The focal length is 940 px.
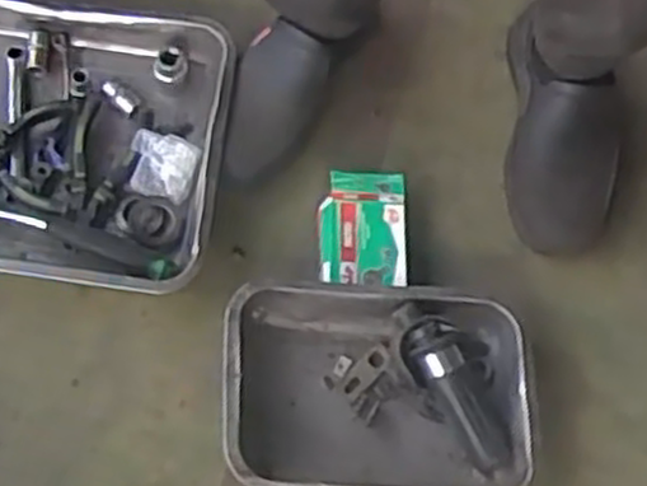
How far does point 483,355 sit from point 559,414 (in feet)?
0.273

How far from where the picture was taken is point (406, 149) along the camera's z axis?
3.091ft

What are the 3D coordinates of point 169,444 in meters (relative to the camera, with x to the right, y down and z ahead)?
(-0.130, 0.171, 0.784)

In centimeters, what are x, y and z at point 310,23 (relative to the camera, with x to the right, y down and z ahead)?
(-1.4, -19.9, 88.3)

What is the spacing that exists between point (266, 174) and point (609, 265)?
335 mm

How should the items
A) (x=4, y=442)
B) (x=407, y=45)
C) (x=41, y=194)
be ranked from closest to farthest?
(x=4, y=442), (x=41, y=194), (x=407, y=45)

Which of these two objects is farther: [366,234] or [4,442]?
[366,234]

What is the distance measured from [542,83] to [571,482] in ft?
1.195

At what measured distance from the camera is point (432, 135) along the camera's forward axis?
0.963 meters

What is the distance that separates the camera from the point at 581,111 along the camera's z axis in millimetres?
943

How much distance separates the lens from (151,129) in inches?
35.15

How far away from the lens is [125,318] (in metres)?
0.840

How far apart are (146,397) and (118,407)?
26 millimetres

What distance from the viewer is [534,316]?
36.26 inches

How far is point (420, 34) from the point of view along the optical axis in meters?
1.017

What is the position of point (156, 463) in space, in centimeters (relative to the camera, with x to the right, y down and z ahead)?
(-13.9, 18.6, 77.5)

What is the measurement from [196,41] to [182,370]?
0.335 metres

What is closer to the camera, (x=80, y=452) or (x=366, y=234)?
(x=80, y=452)

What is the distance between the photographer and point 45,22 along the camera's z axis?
3.022 feet

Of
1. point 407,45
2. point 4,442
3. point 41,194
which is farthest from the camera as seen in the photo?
point 407,45

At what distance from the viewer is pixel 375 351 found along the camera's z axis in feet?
2.810

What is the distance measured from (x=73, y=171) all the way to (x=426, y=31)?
398 millimetres
